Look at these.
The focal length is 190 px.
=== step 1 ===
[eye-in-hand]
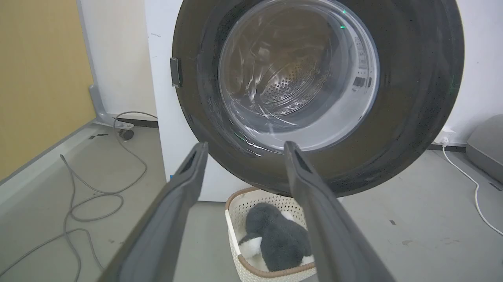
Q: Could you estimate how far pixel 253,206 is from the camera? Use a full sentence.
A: Measured from the camera, pixel 253,206 is 0.595 meters away.
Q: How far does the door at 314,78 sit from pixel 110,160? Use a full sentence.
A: A straight line from pixel 110,160 to the door at 314,78 would be 0.886 meters long.
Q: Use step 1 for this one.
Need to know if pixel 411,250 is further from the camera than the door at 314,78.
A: Yes.
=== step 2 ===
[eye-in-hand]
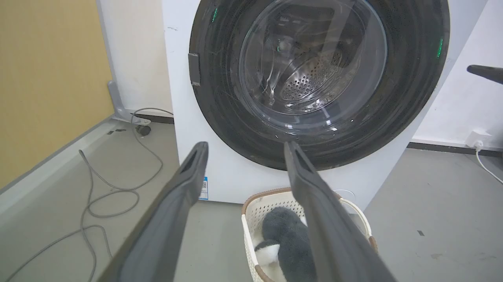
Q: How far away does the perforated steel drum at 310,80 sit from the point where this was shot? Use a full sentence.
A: The perforated steel drum at 310,80 appears at a camera distance of 0.462 meters.
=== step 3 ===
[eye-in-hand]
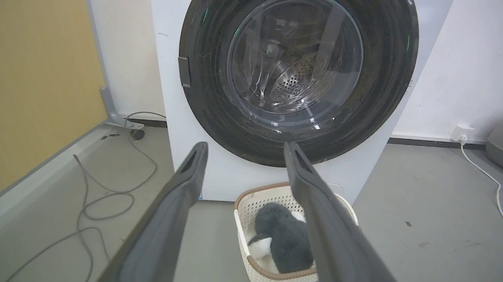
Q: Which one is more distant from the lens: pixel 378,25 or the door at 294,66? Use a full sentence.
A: Seen from the camera, of pixel 378,25 and the door at 294,66 the further one is the door at 294,66.
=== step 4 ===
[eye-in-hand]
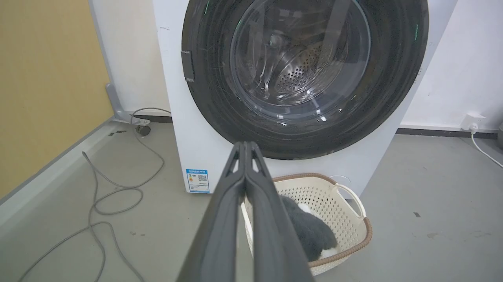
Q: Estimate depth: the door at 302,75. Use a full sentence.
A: The range from the camera to the door at 302,75 is 0.484 meters.
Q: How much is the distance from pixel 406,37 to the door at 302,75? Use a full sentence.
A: The estimated distance from the door at 302,75 to pixel 406,37 is 0.215 meters.
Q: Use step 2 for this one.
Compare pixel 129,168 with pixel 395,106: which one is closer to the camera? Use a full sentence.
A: Of pixel 129,168 and pixel 395,106, the lower depth value goes to pixel 395,106.
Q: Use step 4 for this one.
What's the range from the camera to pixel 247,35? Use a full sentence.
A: The camera sees pixel 247,35 at a depth of 0.424 meters.
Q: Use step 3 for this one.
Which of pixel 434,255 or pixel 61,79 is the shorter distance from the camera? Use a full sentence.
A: Between pixel 434,255 and pixel 61,79, the lens is nearest to pixel 434,255.
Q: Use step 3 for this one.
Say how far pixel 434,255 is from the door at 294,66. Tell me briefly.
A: Straight-line distance, pixel 434,255 to the door at 294,66: 0.725 meters.
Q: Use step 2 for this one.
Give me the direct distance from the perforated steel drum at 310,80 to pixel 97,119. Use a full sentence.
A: Going straight from the perforated steel drum at 310,80 to pixel 97,119 covers 0.960 meters.
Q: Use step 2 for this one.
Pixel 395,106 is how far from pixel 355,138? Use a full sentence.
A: Pixel 355,138 and pixel 395,106 are 0.105 meters apart.
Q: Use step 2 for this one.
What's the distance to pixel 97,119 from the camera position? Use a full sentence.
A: The depth of pixel 97,119 is 0.885 meters.
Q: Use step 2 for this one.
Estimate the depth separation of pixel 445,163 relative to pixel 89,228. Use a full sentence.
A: Taking pixel 89,228 as the reference, pixel 445,163 is farther away by 0.422 meters.
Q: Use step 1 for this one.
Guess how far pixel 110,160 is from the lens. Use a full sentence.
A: The distance between the lens and pixel 110,160 is 0.837 meters.
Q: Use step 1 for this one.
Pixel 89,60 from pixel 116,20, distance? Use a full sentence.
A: A string stretched from pixel 89,60 to pixel 116,20 would measure 0.233 meters.
